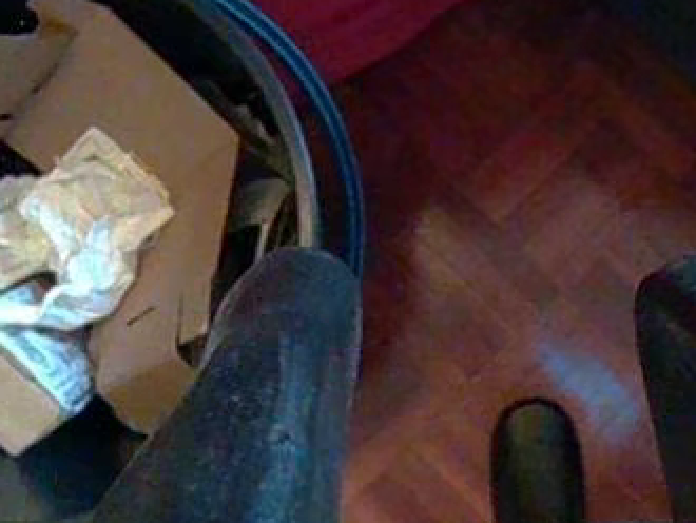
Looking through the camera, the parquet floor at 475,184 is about 27 in away.
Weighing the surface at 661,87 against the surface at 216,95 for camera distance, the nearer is the surface at 216,95.
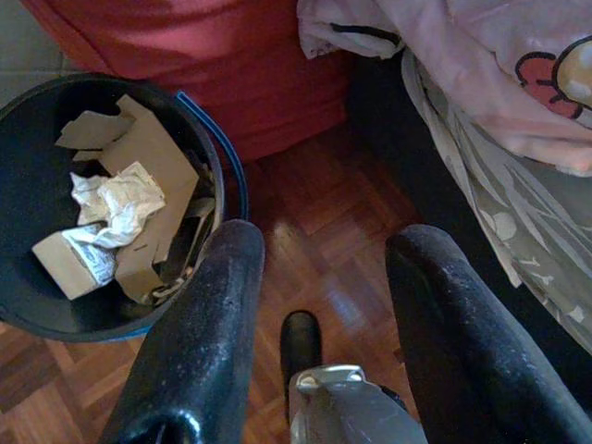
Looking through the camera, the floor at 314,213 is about 27 in away.
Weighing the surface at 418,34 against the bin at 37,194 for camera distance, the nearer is the surface at 418,34.
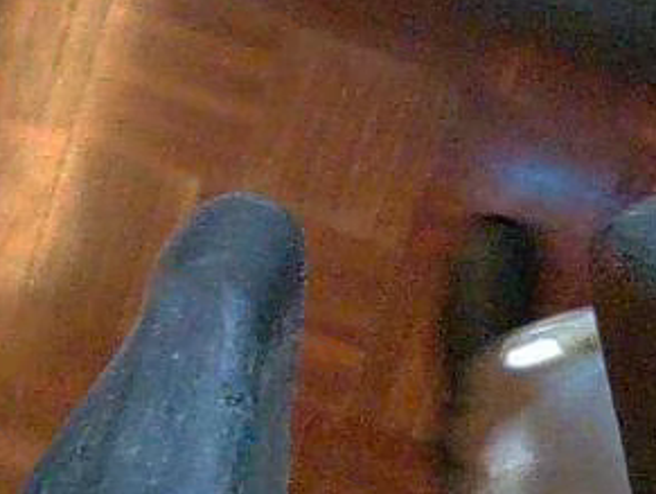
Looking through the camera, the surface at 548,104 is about 25 in away.
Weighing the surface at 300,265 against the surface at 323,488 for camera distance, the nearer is the surface at 300,265.
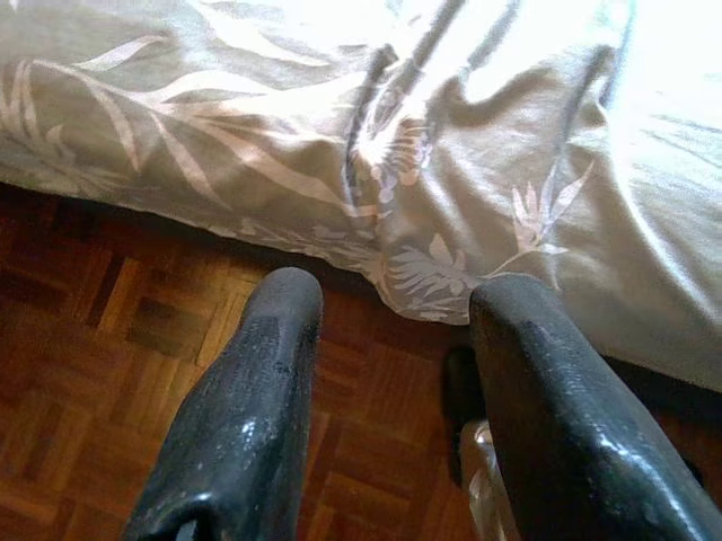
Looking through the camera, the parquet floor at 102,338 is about 30 in away.
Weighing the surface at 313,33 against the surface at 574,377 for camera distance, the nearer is the surface at 574,377.
